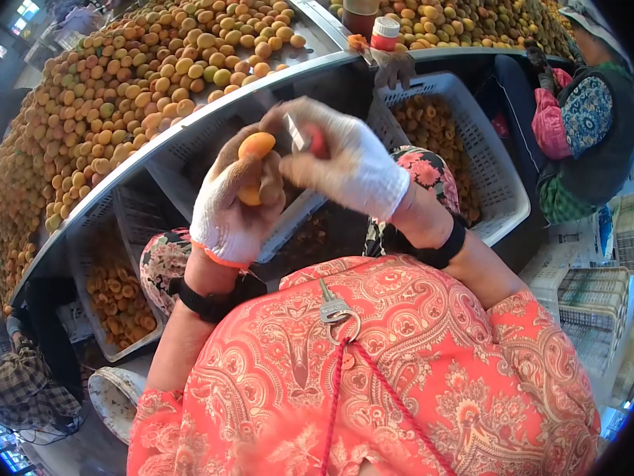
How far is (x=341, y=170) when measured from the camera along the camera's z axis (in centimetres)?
18.9

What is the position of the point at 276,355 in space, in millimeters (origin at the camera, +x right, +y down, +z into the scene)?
(-30, 91, 171)

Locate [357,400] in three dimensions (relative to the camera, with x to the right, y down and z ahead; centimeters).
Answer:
(2.9, 10.9, 13.5)

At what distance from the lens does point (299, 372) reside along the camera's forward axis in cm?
16.0

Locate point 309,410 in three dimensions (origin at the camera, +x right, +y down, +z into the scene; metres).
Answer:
(-0.003, 0.120, 0.138)

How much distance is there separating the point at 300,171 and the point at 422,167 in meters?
0.229

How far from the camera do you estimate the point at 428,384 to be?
5.33 inches

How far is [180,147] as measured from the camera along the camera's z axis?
2.433 ft

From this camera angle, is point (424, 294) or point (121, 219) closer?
point (424, 294)

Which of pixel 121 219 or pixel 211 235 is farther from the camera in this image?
pixel 121 219

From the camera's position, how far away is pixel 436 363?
143 mm

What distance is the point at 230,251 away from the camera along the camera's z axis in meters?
0.229

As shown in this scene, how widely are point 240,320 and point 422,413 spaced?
0.562ft

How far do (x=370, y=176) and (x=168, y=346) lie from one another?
0.906 feet

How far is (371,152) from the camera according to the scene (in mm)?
191

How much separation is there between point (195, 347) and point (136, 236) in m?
0.596

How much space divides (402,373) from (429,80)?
81.0cm

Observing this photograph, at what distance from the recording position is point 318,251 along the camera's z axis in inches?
30.58

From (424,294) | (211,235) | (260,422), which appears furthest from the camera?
(211,235)

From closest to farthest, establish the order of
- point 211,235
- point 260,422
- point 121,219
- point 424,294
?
point 260,422, point 424,294, point 211,235, point 121,219

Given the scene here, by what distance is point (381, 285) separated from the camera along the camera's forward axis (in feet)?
0.669

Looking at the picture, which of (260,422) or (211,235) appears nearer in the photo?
(260,422)

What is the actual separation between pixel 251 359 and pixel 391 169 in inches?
7.73
